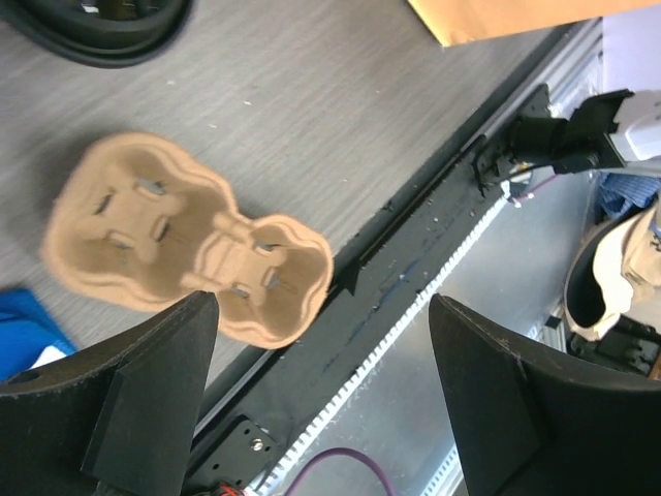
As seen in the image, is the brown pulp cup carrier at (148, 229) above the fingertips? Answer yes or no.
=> Yes.
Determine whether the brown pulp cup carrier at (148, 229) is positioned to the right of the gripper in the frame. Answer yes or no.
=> No.
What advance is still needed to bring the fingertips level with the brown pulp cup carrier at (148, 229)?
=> 0.118 m.
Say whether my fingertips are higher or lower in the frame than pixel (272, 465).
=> Higher.
